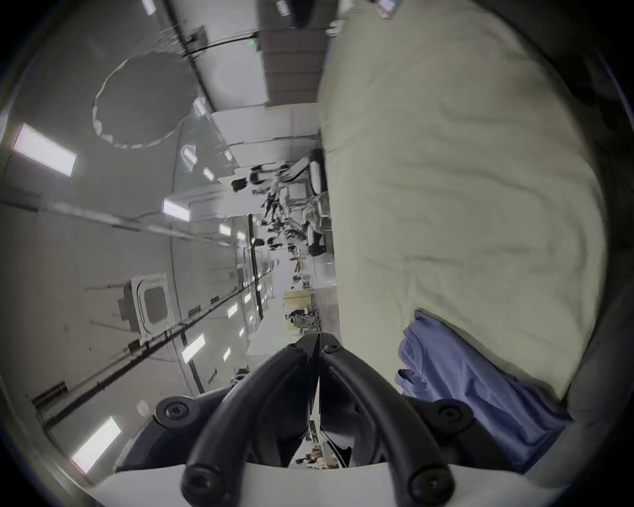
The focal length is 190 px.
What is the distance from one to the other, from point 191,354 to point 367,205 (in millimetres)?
4851

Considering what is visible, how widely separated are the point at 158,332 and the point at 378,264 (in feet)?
12.19

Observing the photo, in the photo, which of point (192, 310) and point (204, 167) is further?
point (204, 167)

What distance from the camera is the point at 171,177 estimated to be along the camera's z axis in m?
5.55

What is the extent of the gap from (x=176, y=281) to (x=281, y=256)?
4862mm

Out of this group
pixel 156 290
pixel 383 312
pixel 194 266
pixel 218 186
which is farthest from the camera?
pixel 194 266

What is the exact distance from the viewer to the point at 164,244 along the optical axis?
523.2cm

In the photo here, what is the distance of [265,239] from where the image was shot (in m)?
4.07

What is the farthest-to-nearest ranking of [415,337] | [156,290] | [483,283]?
[156,290] > [415,337] > [483,283]

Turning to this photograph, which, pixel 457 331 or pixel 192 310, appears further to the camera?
pixel 192 310

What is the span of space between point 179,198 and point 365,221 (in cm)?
739.8

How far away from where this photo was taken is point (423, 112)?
0.24 metres

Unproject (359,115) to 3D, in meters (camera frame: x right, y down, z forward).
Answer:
(0.135, -0.434, 0.496)

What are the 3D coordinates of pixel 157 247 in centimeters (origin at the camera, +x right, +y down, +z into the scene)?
(-519.2, -19.4, 486.1)

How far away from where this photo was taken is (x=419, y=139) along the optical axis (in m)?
0.27

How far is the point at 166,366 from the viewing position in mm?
3931

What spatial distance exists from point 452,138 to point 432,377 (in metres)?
0.39

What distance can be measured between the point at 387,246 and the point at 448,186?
0.25 m

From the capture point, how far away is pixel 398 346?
436mm

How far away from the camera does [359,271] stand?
0.72 m

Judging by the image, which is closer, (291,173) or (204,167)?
(291,173)

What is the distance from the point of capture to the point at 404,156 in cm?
33.2

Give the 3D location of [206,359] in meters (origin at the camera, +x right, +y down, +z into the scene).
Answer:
(-4.788, 4.612, 6.661)
